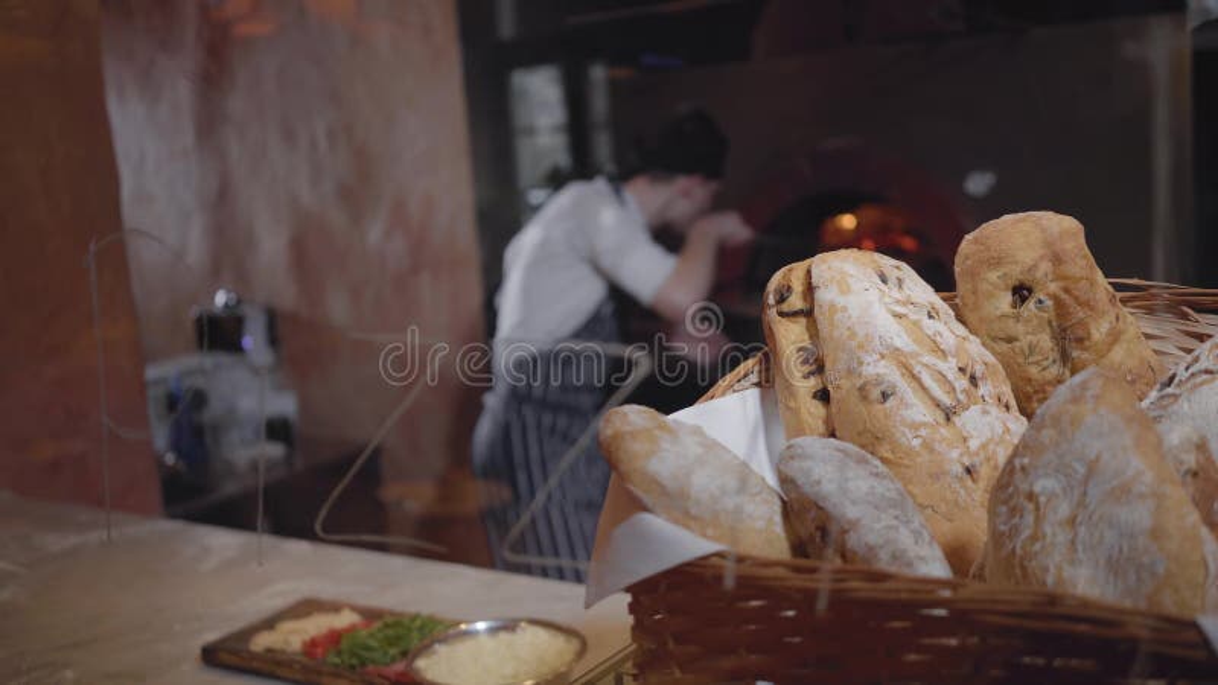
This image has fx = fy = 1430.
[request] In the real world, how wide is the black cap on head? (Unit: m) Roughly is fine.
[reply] 0.2
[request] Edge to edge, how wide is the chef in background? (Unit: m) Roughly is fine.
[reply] 0.5
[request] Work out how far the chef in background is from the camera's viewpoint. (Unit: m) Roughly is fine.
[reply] 3.5
